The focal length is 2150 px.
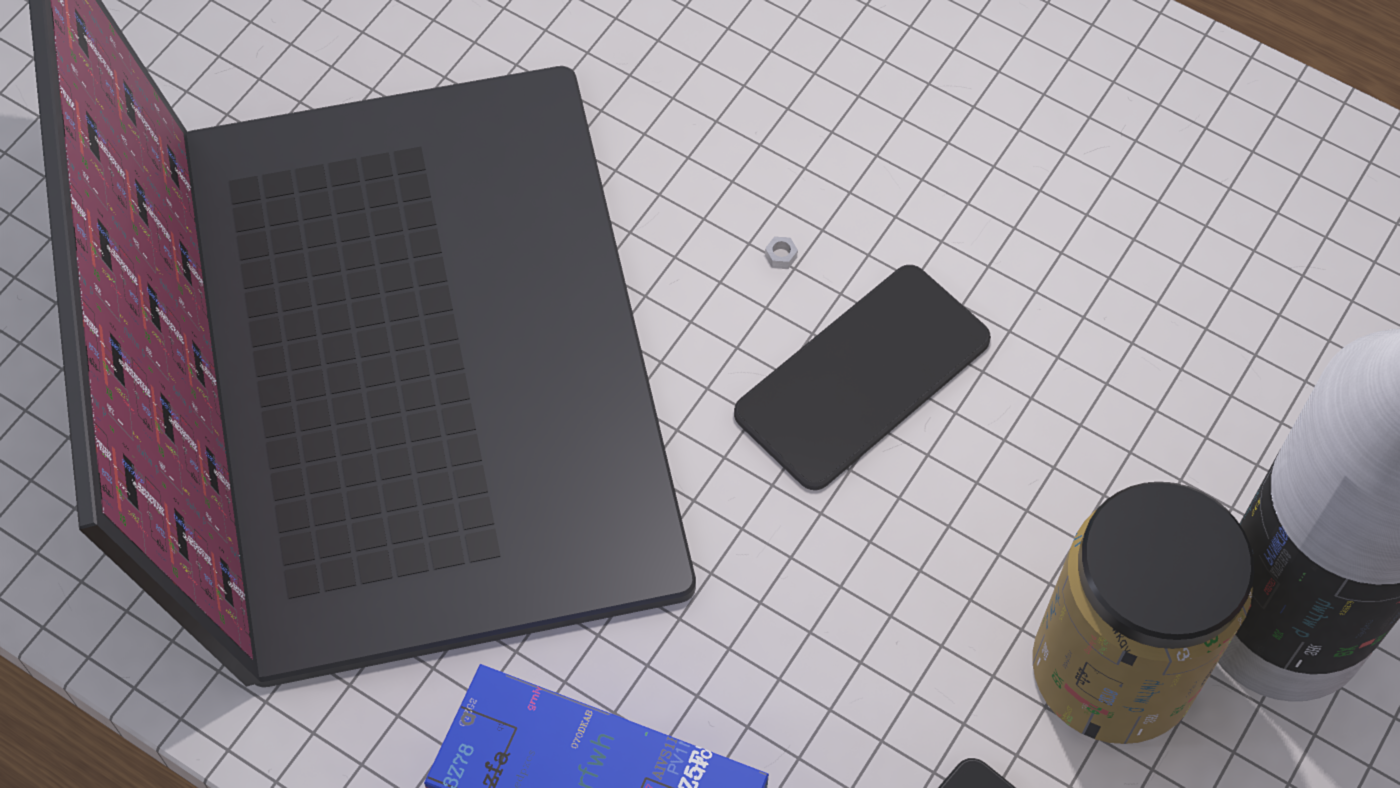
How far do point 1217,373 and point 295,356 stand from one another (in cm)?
50.8

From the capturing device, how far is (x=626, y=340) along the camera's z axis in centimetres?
118.6

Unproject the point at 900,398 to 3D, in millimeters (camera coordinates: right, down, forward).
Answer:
(109, 2, 1174)

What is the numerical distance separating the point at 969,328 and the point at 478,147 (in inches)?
11.86

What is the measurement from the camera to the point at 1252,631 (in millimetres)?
1059

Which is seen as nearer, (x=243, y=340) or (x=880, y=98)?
(x=243, y=340)

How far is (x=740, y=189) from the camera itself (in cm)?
124.6

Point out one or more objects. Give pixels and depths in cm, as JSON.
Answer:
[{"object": "nut", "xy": [784, 245], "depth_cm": 122.4}, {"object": "phone", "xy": [861, 376], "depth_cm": 118.0}]

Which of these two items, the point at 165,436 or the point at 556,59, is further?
the point at 556,59

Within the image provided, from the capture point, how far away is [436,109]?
1.257 metres

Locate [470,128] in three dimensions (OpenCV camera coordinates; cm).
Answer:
(-13.3, -15.4, 125.1)

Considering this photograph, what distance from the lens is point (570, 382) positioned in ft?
3.850

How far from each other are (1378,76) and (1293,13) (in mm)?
107

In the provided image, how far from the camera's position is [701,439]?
46.10 inches

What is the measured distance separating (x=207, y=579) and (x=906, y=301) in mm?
413

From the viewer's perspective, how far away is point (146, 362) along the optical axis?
1040mm

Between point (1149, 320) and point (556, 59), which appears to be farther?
point (556, 59)

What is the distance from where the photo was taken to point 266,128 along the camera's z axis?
1.250 meters
